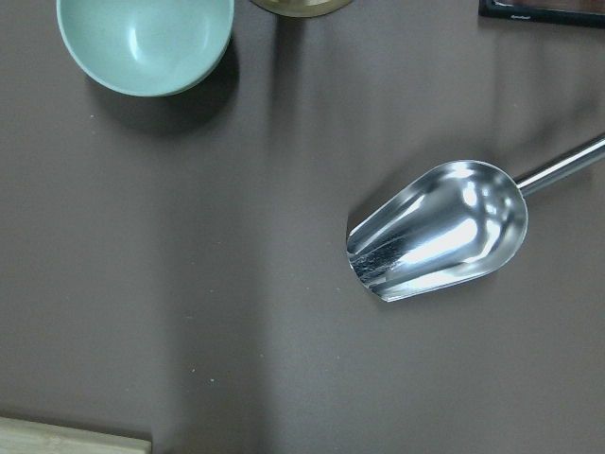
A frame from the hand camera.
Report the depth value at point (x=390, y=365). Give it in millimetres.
About 401 mm.
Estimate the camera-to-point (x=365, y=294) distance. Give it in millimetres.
About 397 mm from the camera.
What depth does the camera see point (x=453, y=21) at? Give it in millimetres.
Depth: 380 mm.
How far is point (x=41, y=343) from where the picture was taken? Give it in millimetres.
Roughly 403 mm.
